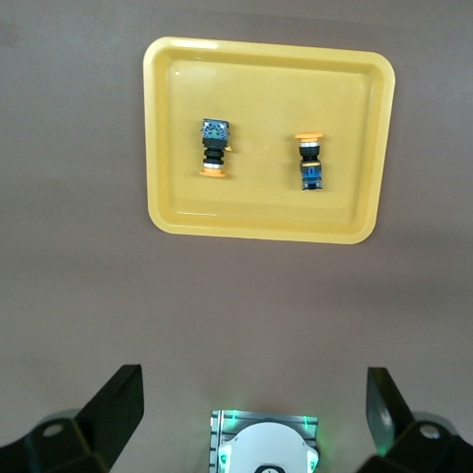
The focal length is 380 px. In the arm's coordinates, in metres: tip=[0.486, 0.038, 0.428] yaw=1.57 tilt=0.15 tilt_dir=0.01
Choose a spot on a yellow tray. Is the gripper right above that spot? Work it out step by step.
Yellow tray: pixel (262, 212)
Spot straight below the gripper: (273, 201)
Error right in the picture ≈ -0.018 m
Error up in the picture ≈ -0.016 m
Picture right, in the arm's axes = (cos(yaw), sin(yaw)) = (cos(1.57), sin(1.57)) = (0.001, 1.000)
Picture up, in the arm's axes = (-sin(yaw), cos(yaw)) = (-1.000, 0.001)
Move = error right × picture right + error up × picture up = -0.018 × (0.001, 1.000) + (-0.016) × (-1.000, 0.001) = (0.016, -0.018) m
Target = tip + move = (0.486, 0.038) + (0.016, -0.018) = (0.502, 0.020) m
Distance to move = √(0.016² + (-0.018)²) = 0.024 m
Lined up (within 0.02 m)? 0.024 ≥ 0.02, so no
